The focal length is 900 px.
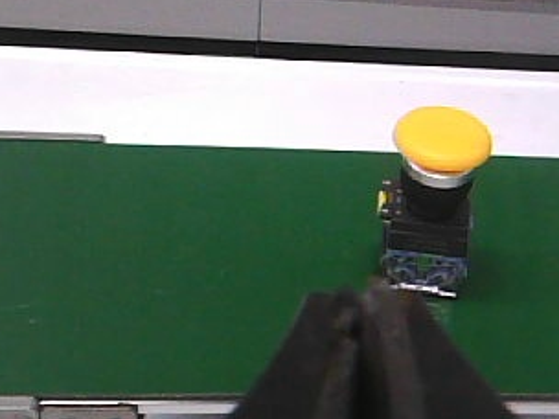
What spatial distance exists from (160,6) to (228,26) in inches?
1.90

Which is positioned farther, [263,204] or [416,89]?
[416,89]

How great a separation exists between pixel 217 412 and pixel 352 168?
0.492 feet

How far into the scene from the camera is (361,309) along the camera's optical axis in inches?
4.48

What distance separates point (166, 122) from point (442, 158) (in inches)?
10.90

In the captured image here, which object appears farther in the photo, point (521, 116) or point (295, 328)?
point (521, 116)

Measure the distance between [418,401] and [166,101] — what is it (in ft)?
1.705

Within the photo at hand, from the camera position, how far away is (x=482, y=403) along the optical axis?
86 mm

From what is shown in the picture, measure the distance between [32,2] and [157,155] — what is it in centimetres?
23.8

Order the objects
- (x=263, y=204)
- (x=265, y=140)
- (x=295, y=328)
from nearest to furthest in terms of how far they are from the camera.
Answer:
(x=295, y=328) → (x=263, y=204) → (x=265, y=140)

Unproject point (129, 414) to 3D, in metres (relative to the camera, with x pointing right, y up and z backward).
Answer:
(-0.053, -0.072, -0.334)

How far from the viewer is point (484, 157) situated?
0.342m

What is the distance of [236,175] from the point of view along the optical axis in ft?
1.416

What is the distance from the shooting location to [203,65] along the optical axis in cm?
62.8

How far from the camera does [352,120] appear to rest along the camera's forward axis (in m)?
0.586

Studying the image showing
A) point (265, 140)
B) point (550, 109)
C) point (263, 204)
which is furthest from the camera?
point (550, 109)

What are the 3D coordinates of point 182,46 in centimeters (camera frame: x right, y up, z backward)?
(-6.8, 11.6, -64.1)

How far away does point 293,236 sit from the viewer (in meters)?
0.401

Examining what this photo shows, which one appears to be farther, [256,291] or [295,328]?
[256,291]

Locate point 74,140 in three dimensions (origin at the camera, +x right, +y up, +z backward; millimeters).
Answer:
(-99, 34, -445)

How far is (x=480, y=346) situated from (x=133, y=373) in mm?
133

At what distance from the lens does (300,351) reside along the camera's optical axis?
9.9 centimetres

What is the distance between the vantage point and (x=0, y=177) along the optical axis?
423 mm
